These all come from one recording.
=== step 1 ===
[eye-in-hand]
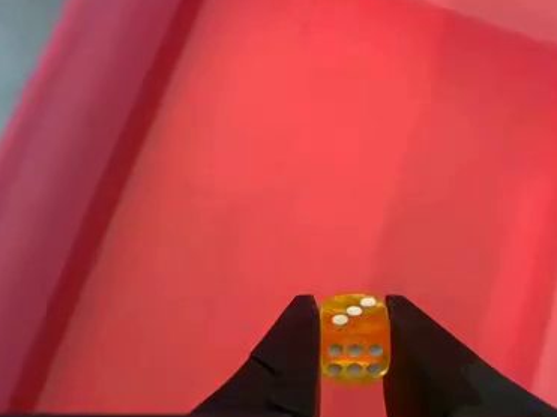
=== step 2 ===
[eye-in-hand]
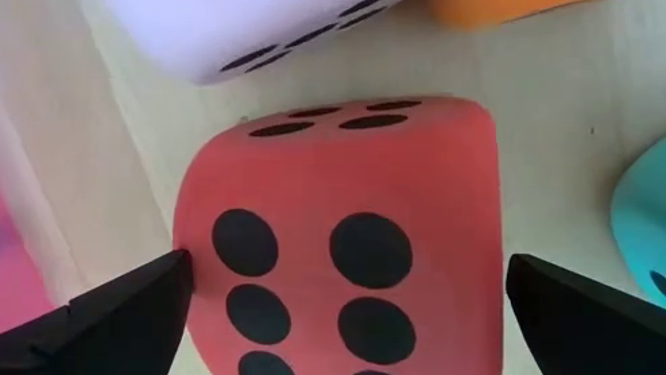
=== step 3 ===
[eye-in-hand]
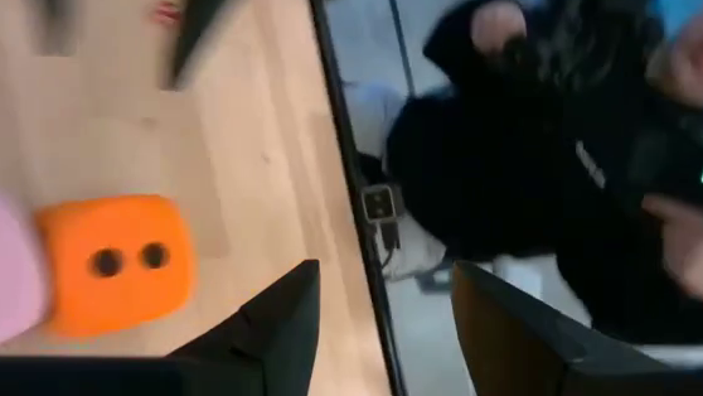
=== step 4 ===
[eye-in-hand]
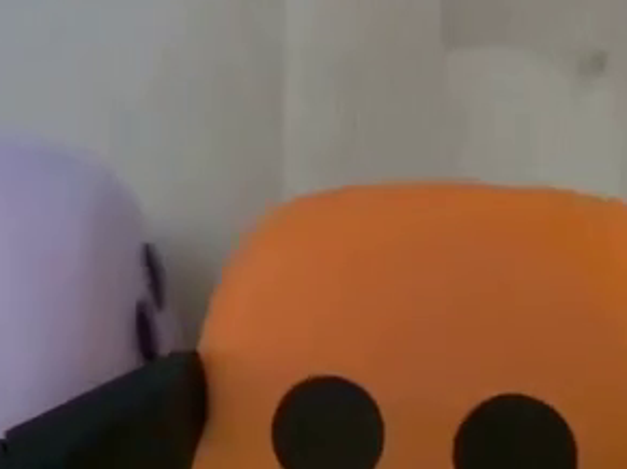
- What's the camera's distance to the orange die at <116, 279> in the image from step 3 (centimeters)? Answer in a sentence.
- From the lens, the orange die at <116, 279> in the image from step 3 is about 24.5cm away.
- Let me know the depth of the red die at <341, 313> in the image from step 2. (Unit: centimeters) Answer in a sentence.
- The estimated depth of the red die at <341, 313> in the image from step 2 from the camera is 10.0cm.
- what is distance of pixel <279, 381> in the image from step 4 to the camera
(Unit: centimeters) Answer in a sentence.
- Pixel <279, 381> in the image from step 4 lies at roughly 11.8cm from the camera.
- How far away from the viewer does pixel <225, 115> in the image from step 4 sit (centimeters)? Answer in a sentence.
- The scene depth at pixel <225, 115> in the image from step 4 is 19.0cm.
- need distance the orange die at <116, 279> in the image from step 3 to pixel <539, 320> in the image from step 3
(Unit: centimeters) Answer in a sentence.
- The segment joining the orange die at <116, 279> in the image from step 3 and pixel <539, 320> in the image from step 3 has a length of 25.0cm.
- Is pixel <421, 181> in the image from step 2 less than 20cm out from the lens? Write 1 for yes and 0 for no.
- 1
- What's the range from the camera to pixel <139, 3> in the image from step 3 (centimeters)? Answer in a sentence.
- The photo places pixel <139, 3> in the image from step 3 at a depth of 34.9cm.
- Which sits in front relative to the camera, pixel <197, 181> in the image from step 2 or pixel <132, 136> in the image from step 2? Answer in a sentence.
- Depth-wise, of pixel <197, 181> in the image from step 2 and pixel <132, 136> in the image from step 2, the nearer is pixel <197, 181> in the image from step 2.
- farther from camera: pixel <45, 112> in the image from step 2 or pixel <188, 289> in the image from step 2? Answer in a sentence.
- Measured from the camera, the farther of pixel <45, 112> in the image from step 2 and pixel <188, 289> in the image from step 2 is pixel <45, 112> in the image from step 2.
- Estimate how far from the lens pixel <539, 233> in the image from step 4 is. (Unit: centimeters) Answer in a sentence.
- The distance between the lens and pixel <539, 233> in the image from step 4 is 11.6cm.
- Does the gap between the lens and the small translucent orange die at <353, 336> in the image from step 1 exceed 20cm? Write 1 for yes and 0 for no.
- 0
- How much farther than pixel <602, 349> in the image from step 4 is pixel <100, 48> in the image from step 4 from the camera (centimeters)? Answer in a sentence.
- Pixel <100, 48> in the image from step 4 is more remote from the camera than pixel <602, 349> in the image from step 4 by 8.8cm.
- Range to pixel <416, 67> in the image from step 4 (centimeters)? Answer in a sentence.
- Relative to the camera, pixel <416, 67> in the image from step 4 sits at a depth of 19.1cm.
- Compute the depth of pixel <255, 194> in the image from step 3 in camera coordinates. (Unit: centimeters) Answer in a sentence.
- Pixel <255, 194> in the image from step 3 lies at roughly 40.9cm from the camera.
